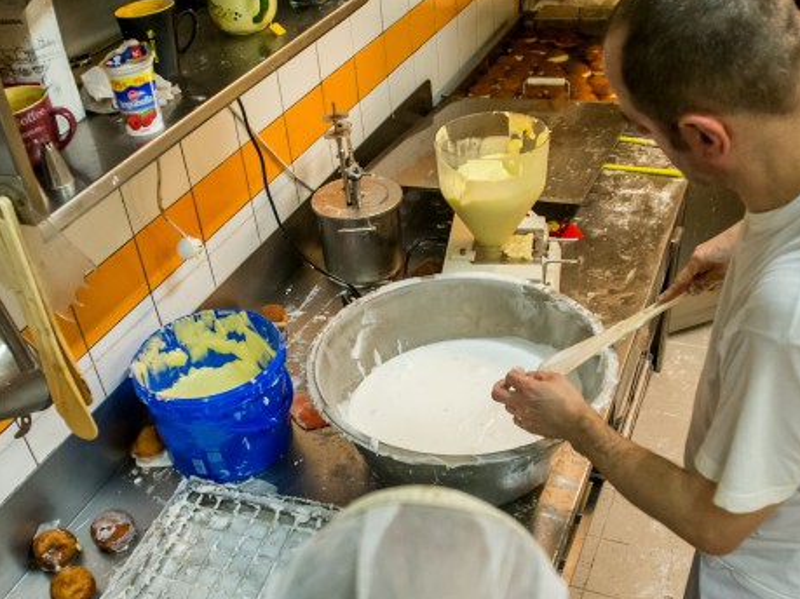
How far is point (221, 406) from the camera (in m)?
1.460
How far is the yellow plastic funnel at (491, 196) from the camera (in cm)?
173.1
